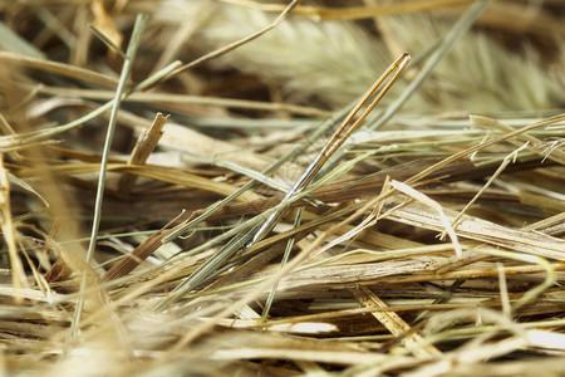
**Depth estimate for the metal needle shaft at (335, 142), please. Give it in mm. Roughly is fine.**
Looks like 121 millimetres.

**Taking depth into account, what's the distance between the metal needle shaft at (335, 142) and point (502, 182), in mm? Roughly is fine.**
Estimated: 30 millimetres.

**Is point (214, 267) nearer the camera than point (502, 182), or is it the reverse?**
Point (214, 267), I think.

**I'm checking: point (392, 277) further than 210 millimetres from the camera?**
no

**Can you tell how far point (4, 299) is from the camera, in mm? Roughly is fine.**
About 114 millimetres.

